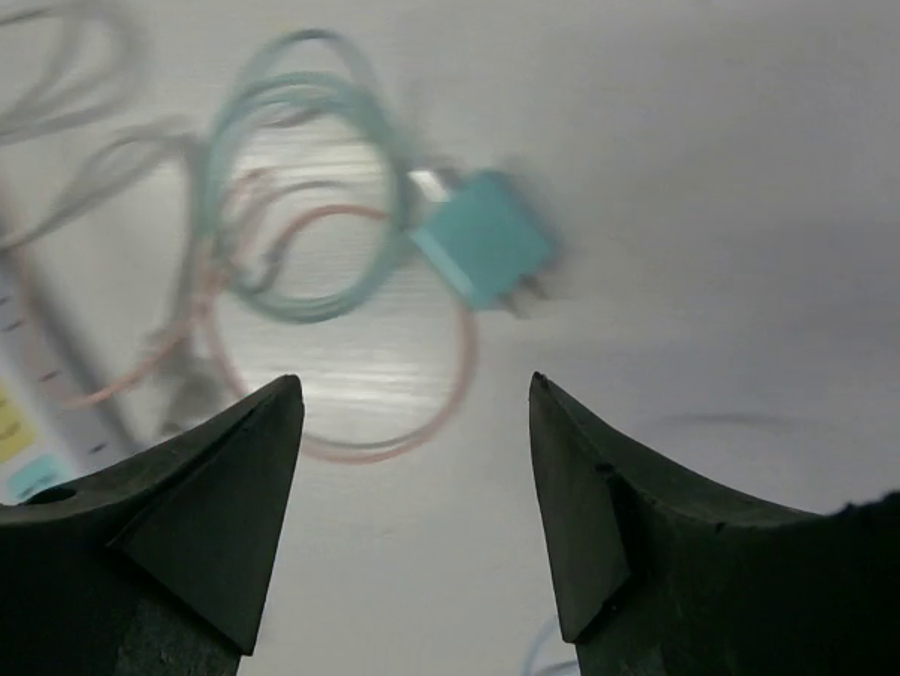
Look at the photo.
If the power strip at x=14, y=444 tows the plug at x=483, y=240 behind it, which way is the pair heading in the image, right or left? left
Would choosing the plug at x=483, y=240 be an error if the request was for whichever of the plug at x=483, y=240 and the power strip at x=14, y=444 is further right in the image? no
